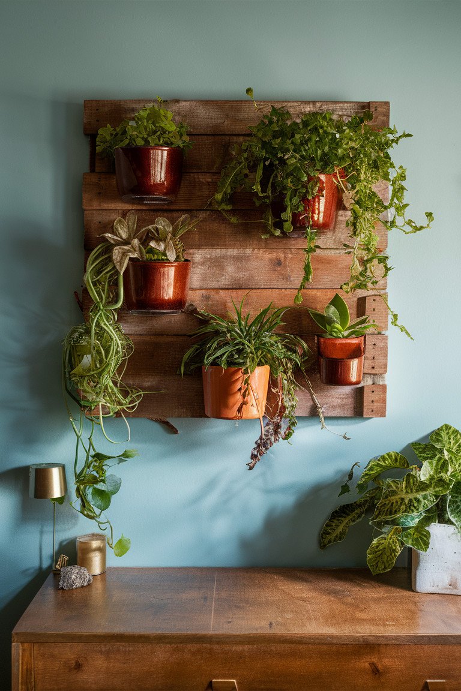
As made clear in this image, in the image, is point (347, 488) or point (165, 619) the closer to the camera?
point (165, 619)

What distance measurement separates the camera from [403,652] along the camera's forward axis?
62.0 inches

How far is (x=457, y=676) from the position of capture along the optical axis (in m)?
1.58

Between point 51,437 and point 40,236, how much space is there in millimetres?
683

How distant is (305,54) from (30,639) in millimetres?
1949

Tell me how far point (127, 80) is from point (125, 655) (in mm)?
1758

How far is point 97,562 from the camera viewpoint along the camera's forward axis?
1919 mm

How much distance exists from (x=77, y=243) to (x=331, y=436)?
108 centimetres

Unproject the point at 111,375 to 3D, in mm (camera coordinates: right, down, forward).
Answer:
(-363, 93, 1812)

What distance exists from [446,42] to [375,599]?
5.91 ft

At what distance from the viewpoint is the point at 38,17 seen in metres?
1.96

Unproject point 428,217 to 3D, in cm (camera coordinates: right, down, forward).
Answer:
(60, -39, 179)

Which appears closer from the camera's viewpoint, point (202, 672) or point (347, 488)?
point (202, 672)

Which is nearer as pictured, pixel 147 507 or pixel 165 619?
pixel 165 619

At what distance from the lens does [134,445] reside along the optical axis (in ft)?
6.59

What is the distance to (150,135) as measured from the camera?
1.75 metres

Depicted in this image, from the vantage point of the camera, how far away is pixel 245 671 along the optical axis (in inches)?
62.4

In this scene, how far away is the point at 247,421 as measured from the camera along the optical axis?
2.01m

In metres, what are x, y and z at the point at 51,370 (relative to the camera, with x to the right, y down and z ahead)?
(-0.61, 0.08, 2.00)

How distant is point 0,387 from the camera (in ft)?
6.60

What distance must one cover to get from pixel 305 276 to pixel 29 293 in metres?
0.94
